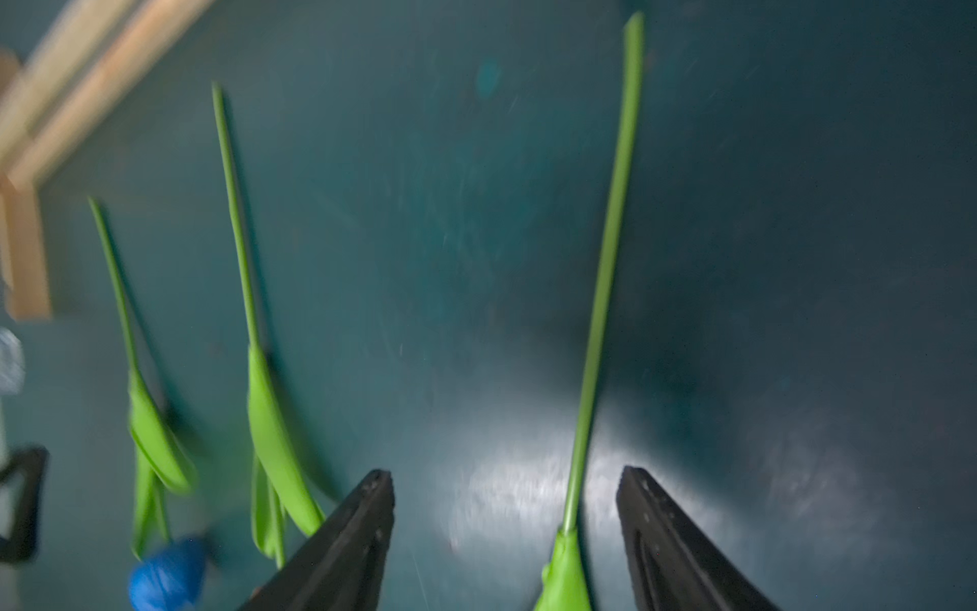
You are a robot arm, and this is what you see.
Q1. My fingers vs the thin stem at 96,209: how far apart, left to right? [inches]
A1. Left: 14.6 inches.

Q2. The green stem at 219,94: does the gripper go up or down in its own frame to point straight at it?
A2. Up.

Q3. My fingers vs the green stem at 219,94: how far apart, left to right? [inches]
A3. Left: 7.6 inches.

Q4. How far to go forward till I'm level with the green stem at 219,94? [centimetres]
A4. 20.1 centimetres.

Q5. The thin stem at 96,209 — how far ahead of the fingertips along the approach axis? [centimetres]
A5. 24.8 centimetres.

